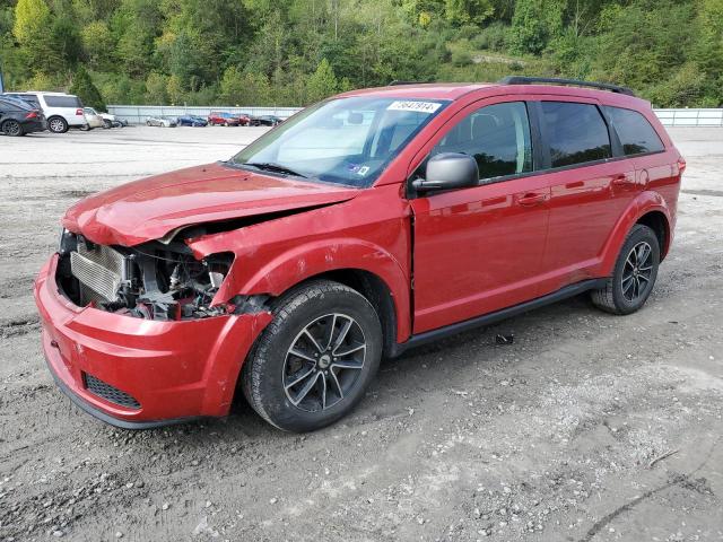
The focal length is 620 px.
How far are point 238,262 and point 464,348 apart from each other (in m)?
2.17

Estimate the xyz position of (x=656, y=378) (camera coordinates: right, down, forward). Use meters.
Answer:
(1.90, 0.70, 3.97)

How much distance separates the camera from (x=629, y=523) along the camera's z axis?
8.52ft

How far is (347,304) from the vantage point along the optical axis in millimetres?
3172

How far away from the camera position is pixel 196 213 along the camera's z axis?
2824 mm

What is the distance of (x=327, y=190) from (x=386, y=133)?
0.68m

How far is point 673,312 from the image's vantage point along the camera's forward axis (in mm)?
5242

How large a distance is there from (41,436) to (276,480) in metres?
1.29

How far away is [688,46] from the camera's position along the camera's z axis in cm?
7556

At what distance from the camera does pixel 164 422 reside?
2.85m

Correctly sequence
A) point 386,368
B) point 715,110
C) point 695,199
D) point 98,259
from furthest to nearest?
point 715,110 → point 695,199 → point 386,368 → point 98,259

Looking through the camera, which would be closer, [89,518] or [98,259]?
[89,518]

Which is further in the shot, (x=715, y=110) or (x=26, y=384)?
(x=715, y=110)

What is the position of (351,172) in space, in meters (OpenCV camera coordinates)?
(-0.05, -0.56, 3.47)

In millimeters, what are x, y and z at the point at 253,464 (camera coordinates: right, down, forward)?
(-521, 935, 2973)

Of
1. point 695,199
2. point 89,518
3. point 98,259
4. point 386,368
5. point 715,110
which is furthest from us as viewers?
point 715,110

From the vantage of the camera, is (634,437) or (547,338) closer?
(634,437)

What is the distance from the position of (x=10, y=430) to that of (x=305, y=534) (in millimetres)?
1765

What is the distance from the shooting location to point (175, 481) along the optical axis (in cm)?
284

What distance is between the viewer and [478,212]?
3668 millimetres

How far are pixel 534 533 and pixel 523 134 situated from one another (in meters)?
2.51

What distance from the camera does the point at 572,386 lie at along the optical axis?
12.6ft

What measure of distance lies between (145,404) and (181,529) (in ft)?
1.84
